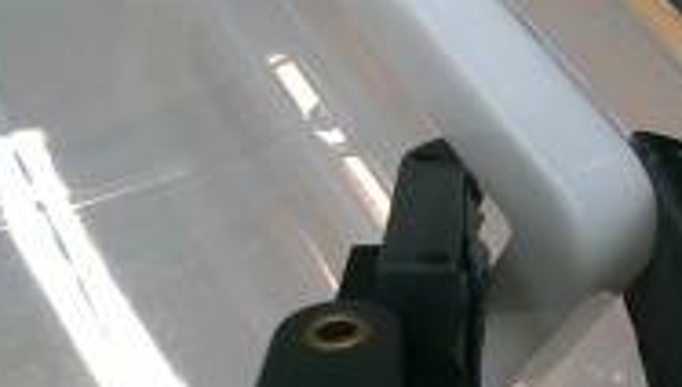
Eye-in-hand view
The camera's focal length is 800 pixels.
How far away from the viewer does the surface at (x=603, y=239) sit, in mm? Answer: Around 88 mm.
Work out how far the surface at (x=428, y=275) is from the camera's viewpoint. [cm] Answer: It's about 7.7 cm away.
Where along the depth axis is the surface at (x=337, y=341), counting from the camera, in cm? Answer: Roughly 7.4 cm from the viewpoint.
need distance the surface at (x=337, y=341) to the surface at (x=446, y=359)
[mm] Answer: Roughly 12 mm.
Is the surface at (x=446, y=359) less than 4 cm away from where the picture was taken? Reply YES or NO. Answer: NO
